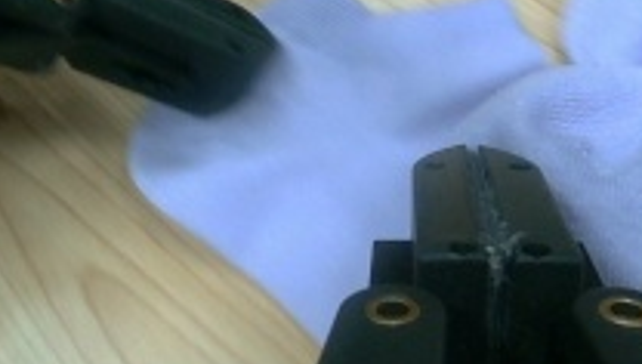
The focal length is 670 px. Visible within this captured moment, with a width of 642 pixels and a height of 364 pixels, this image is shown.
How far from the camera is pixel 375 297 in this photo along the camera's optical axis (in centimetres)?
7.5

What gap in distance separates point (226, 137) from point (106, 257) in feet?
0.126

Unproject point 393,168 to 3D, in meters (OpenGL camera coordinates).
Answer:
(0.017, 0.003, -0.152)

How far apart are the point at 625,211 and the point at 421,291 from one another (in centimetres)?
3.7

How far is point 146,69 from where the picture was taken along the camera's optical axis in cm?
14.7

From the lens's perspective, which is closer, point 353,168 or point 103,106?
point 353,168

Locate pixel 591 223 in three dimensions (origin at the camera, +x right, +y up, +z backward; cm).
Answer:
(4.0, -0.6, -9.4)

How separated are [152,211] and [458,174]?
0.290 ft

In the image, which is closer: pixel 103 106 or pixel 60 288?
pixel 60 288

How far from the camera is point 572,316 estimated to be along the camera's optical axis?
0.231 ft

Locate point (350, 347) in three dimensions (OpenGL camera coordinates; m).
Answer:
(0.003, -0.016, -0.067)

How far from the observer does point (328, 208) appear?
15.0cm

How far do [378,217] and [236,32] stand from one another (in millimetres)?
52

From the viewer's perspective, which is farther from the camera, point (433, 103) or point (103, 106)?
point (103, 106)

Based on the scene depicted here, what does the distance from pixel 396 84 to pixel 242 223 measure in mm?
49

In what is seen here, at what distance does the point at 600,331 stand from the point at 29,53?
115mm

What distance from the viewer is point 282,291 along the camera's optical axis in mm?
145

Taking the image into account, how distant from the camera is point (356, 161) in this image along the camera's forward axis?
0.154 m

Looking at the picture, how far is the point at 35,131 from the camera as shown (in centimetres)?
17.9

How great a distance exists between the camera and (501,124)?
107mm

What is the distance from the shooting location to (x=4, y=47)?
128mm
